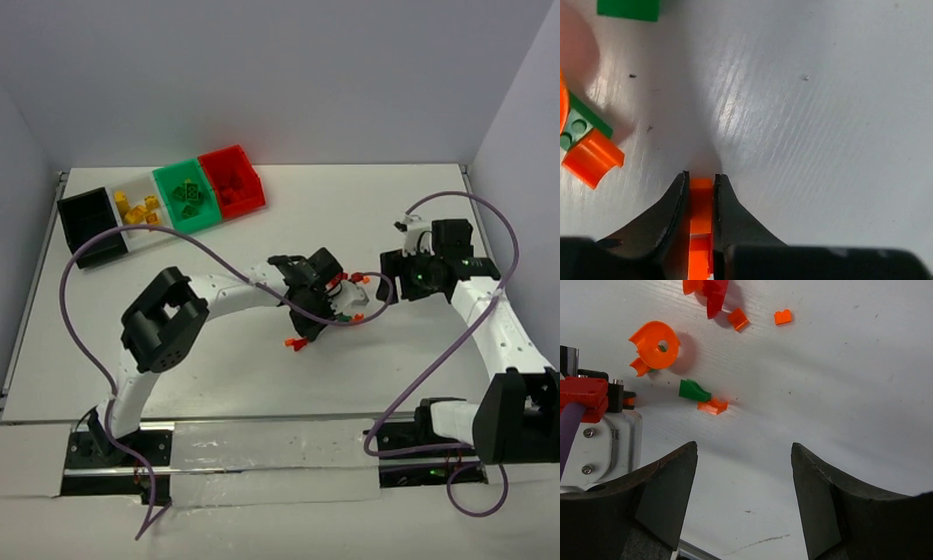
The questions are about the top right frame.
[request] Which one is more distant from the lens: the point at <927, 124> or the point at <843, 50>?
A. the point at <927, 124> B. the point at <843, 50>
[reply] A.
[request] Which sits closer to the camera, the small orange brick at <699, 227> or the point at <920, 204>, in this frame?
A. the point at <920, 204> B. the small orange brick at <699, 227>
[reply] B.
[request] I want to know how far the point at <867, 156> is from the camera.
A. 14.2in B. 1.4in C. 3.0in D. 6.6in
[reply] D.
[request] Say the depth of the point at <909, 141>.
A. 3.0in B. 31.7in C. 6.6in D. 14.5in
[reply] C.
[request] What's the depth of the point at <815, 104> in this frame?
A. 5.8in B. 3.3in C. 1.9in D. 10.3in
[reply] A.
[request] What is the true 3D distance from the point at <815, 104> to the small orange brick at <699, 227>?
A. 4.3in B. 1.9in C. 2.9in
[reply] C.
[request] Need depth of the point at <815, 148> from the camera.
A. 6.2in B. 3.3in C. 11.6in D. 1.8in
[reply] A.
